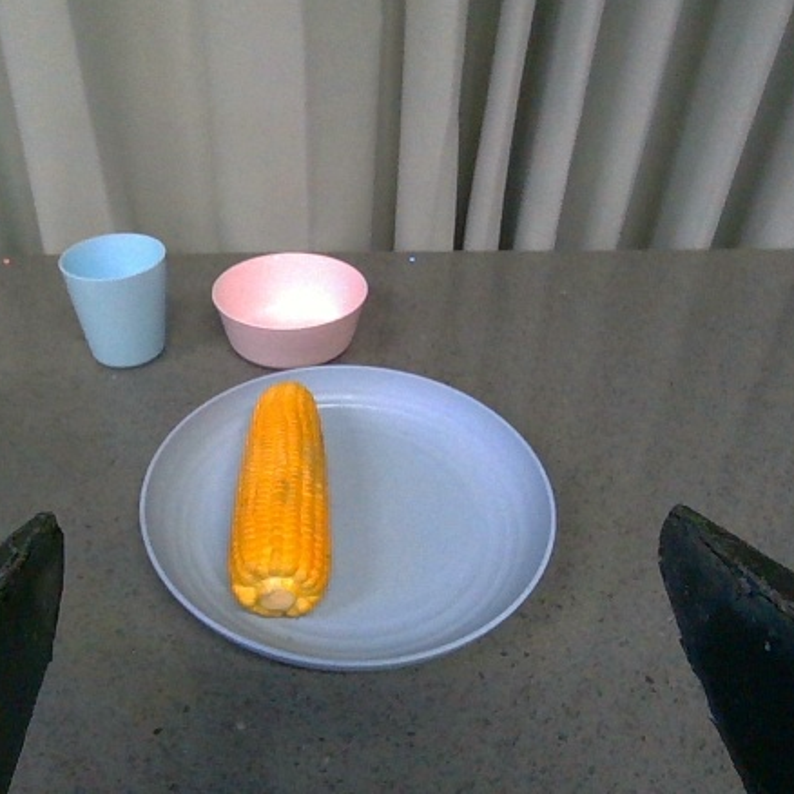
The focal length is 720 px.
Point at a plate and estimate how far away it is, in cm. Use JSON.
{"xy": [441, 493], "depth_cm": 42.1}
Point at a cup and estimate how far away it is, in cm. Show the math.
Position in the image: (124, 327)
Endpoints: (112, 234), (112, 365)
Size in pixels = 365 - 234 = 131 px
Physical size ≈ 9.9 cm
Depth = focal length * physical size / size in pixels = 720 * 9.9 / 131 = 54.4 cm
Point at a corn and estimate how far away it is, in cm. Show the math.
Position in the image: (281, 526)
Endpoints: (236, 498), (327, 498)
Size in pixels = 327 - 236 = 91 px
Physical size ≈ 4.6 cm
Depth = focal length * physical size / size in pixels = 720 * 4.6 / 91 = 36.4 cm
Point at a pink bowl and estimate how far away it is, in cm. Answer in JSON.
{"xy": [289, 305], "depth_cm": 59.8}
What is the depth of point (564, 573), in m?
0.378
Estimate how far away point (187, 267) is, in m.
0.682
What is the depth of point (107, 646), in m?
0.347
